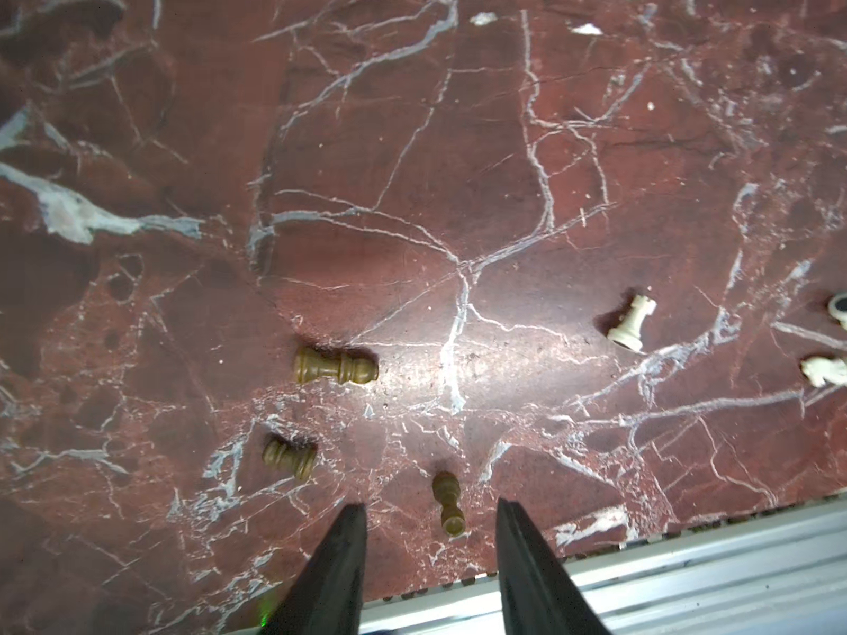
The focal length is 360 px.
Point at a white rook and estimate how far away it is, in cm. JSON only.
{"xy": [632, 320], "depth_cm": 19.8}
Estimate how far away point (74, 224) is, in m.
0.160
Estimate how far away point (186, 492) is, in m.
0.202
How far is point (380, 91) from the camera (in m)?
0.162
